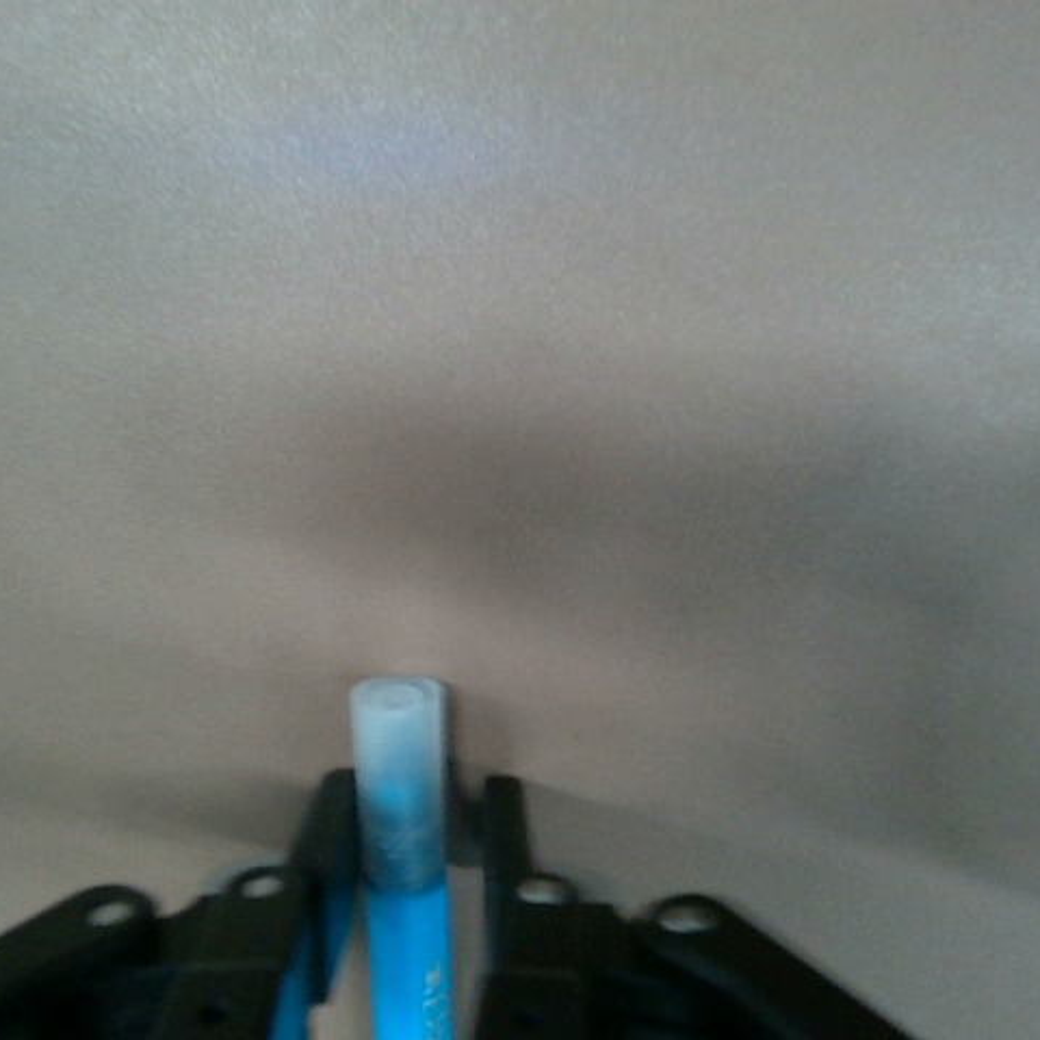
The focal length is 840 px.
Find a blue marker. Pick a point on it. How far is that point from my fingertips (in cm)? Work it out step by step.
Where the fingertips would meet: pixel (424, 828), depth ≈ 16.4 cm
Blue marker: pixel (395, 709), depth ≈ 14.3 cm
Forward = object depth - fingertip depth = 14.3 - 16.4 = -2.1 cm
Right of the fingertips ≈ -0.4 cm
Down from the fingertips ≈ -2.8 cm
Distance = √(forward² + right² + down²) = √((-2.1)² + (-0.4)² + (-2.8)²) = 3.5 cm
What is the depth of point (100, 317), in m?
0.135
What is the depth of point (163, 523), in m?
0.144
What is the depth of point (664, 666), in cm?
14.7
